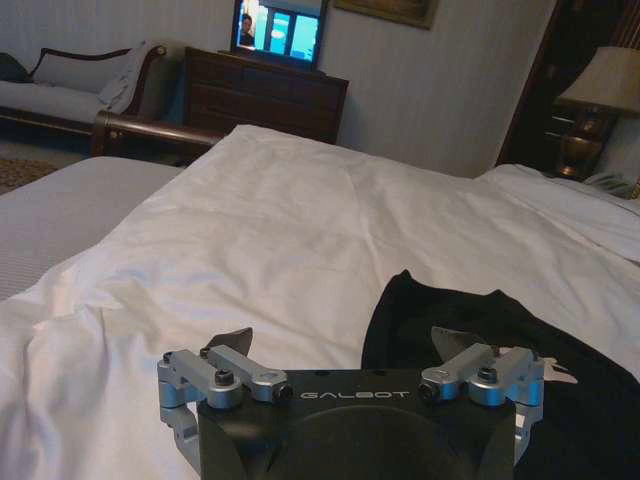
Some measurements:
What's the straight distance from pixel column 334, row 108 over to pixel column 156, row 336?
[A] 275.7 centimetres
[B] 500.8 centimetres
A
Which is farther away in this picture, pixel column 334, row 108 or pixel column 289, row 335?
[A] pixel column 334, row 108
[B] pixel column 289, row 335
A
Which is the far one, pixel column 429, row 202 or pixel column 407, row 151?
[A] pixel column 407, row 151
[B] pixel column 429, row 202
A
ok so pixel column 390, row 301 and pixel column 416, row 84, which one is further away from the camera in this shot
[A] pixel column 390, row 301
[B] pixel column 416, row 84
B
At what distance from the camera does pixel column 156, row 336 appear?
[A] 20.5 centimetres
[B] 5.8 centimetres
[C] 38.5 centimetres
[D] 11.0 centimetres
C
What is the true 3D distance from pixel column 407, row 151 to pixel column 429, row 202?
[A] 1226.2 centimetres
[B] 442.5 centimetres
[C] 265.9 centimetres
[D] 736.6 centimetres
C
In three-dimensional space, how far apart are pixel column 390, row 301 and pixel column 416, row 84?
[A] 149.8 centimetres
[B] 328.9 centimetres
[C] 722.0 centimetres
B
